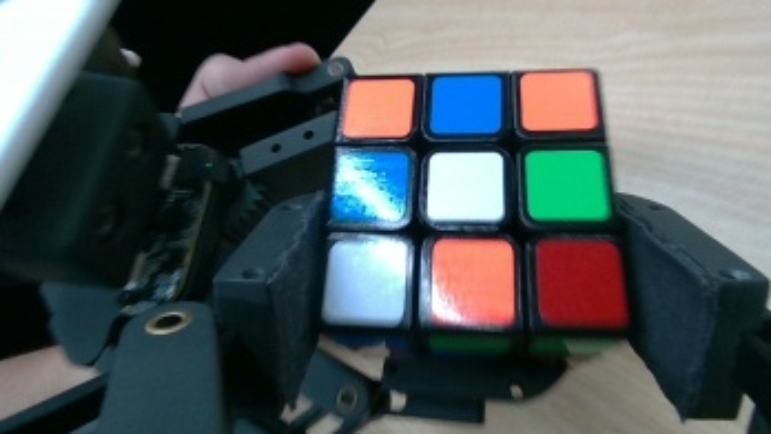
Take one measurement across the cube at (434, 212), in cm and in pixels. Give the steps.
Real size ≈ 4.9 cm
Edges: (331, 212), (612, 212)
Size in pixels = 612 − 331 = 281 px
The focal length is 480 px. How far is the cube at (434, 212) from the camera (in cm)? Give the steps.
Depth = focal length × real size ÷ size in pixels = 480 × 4.9 ÷ 281 = 8.4 cm
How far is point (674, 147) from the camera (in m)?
0.19
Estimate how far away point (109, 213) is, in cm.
9.7
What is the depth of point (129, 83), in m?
0.10
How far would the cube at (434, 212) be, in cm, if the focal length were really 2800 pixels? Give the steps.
Depth = focal length × real size ÷ size in pixels = 2800 × 4.9 ÷ 281 = 48.8 cm
